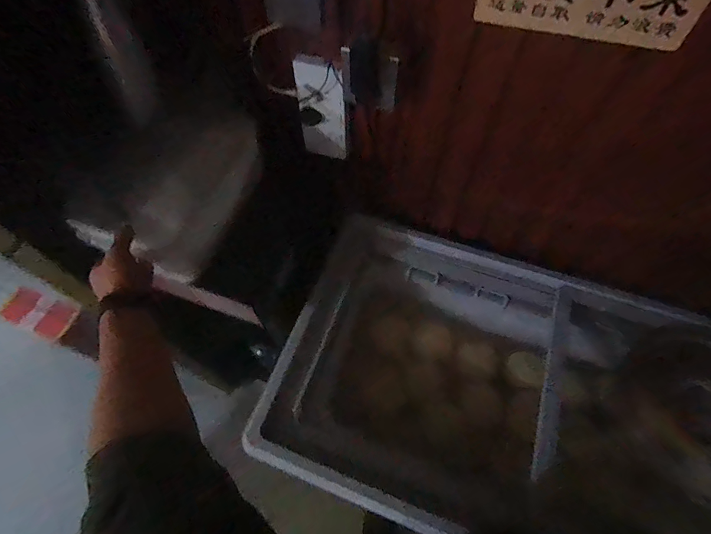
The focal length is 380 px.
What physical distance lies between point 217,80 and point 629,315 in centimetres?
90.8

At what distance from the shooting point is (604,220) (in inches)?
28.54

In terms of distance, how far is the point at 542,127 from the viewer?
0.65 metres

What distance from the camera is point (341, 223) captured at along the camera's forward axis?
2.675 feet

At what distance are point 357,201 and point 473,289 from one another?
33.1 cm

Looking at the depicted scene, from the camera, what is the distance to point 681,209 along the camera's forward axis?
2.171 feet

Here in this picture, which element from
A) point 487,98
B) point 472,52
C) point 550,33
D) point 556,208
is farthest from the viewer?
point 556,208

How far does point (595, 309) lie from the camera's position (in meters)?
0.79

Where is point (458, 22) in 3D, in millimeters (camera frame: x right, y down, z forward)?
(142, -335, 516)

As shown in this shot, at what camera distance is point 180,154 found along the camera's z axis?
644 millimetres

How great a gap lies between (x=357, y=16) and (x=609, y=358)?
82.2 cm

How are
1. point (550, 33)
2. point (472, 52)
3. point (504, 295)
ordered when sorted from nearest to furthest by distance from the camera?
point (550, 33) < point (472, 52) < point (504, 295)

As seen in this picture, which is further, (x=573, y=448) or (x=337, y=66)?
(x=573, y=448)

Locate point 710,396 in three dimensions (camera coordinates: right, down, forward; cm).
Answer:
(67.5, 24.6, 71.2)

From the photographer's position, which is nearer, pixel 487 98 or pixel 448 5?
pixel 448 5

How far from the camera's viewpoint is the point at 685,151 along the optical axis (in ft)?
1.94

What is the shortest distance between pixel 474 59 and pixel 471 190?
0.27 meters

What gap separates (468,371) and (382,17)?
73.5 cm

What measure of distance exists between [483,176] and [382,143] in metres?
0.21

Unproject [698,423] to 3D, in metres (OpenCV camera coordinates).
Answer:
(0.658, 0.299, 0.719)

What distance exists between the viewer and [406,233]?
85.1 centimetres

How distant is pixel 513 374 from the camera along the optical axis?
0.87m

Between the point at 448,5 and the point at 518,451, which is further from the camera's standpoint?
the point at 518,451
